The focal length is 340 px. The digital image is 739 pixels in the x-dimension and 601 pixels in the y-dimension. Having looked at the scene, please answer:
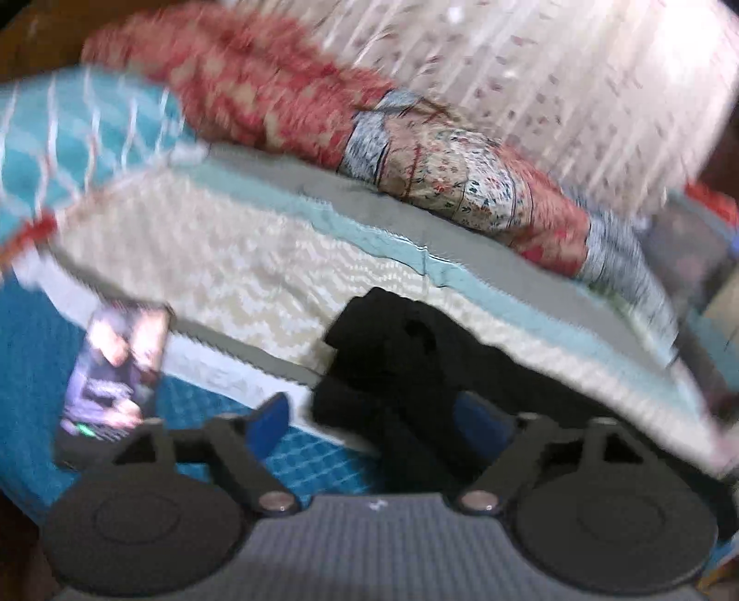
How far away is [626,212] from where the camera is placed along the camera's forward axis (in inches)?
49.81

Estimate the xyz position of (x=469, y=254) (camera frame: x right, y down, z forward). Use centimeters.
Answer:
(17.3, -12.2, 63.9)

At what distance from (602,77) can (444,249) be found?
1.199m

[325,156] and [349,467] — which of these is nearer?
[349,467]

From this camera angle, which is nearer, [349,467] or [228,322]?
[349,467]

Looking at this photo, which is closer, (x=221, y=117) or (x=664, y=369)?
(x=221, y=117)

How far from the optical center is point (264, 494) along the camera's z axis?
60 millimetres

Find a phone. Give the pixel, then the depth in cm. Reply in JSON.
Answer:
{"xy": [115, 364], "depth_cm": 20.4}

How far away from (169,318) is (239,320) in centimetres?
6.5

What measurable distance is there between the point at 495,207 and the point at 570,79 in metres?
0.904

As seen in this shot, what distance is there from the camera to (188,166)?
18.98 inches

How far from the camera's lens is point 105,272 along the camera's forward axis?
10.22 inches

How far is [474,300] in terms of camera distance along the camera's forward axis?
1.693ft

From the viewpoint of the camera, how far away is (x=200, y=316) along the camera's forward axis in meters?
0.276

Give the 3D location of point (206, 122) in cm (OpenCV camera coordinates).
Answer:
(-34.4, -38.9, 54.3)

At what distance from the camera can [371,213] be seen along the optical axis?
59.2cm

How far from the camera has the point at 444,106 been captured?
86.3 centimetres

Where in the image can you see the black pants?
[407,364]

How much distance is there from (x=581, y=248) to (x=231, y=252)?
0.805 m
